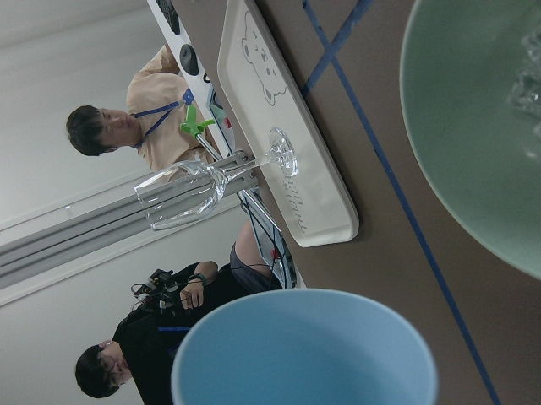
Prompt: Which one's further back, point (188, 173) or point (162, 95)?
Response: point (162, 95)

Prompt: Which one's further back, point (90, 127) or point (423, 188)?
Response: point (90, 127)

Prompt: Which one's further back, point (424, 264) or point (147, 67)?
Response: point (147, 67)

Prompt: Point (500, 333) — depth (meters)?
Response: 0.286

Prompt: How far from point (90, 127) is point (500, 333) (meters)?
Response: 1.654

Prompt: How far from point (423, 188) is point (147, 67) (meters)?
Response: 1.747

